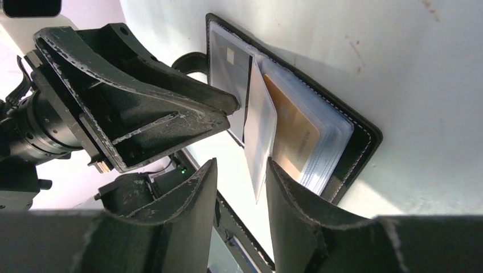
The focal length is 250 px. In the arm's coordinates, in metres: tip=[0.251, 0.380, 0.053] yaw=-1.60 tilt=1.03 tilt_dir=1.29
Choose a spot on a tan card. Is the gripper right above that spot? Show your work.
Tan card: at (297, 135)
Going straight down, the gripper lands at: (269, 151)
Offset right in the image ~ 0.016 m
Offset up in the image ~ 0.022 m
Image right, in the arm's axes = (cos(yaw), sin(yaw)) = (cos(-1.60), sin(-1.60)) = (-0.029, -1.000)
Image up, in the arm's axes = (-sin(yaw), cos(yaw)) = (1.000, -0.029)
Move = offset right * image right + offset up * image up = 0.016 * (-0.029, -1.000) + 0.022 * (1.000, -0.029) = (0.022, -0.017) m
Target = tip + move = (0.251, 0.380) + (0.022, -0.017) = (0.273, 0.363) m
Distance to move = sqrt(0.022**2 + (-0.017)**2) = 0.028 m
Lined up (within 0.02 m)? 0.028 >= 0.02, so no
